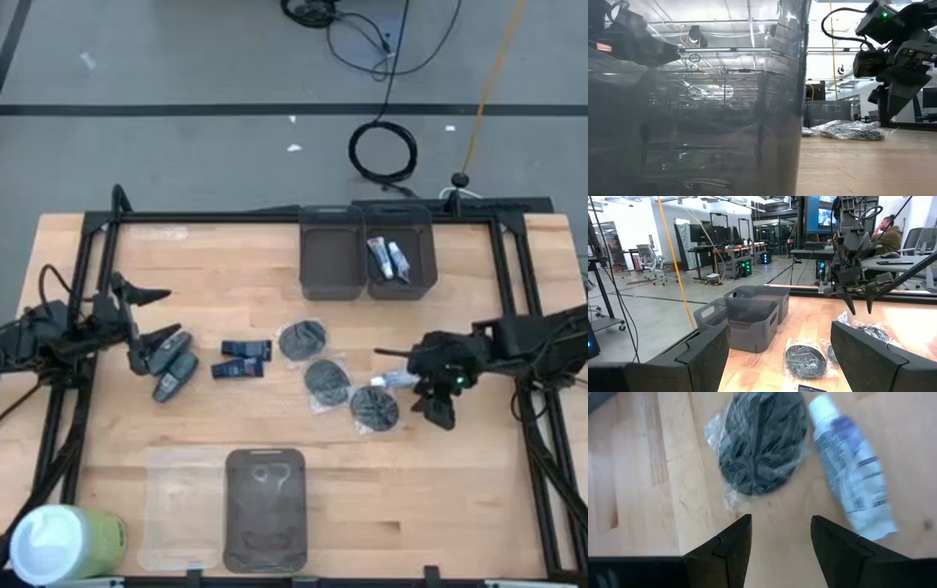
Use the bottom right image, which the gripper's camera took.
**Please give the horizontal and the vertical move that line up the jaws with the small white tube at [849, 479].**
4.5 cm to the right, 2.3 cm up

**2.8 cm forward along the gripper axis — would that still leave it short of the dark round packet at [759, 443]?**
yes

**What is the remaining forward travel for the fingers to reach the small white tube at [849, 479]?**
1.2 cm

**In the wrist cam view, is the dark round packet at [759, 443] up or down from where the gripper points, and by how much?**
4.1 cm up

